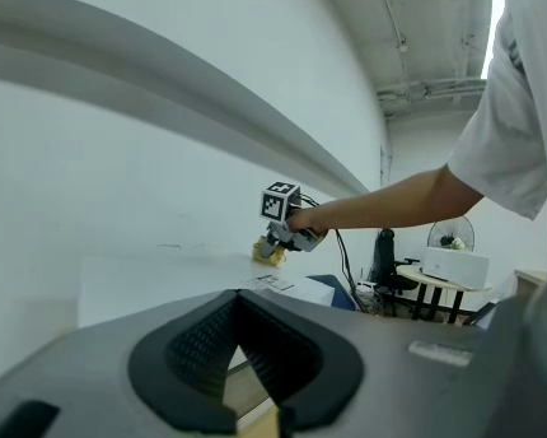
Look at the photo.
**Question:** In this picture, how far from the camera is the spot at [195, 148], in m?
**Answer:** 0.559m

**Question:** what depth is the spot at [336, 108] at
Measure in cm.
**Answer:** 115.7cm

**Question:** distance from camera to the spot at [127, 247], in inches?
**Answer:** 16.8in

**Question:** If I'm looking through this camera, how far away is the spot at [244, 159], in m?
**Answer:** 0.741m

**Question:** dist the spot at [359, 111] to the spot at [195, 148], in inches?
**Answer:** 67.3in

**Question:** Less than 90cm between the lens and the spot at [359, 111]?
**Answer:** No

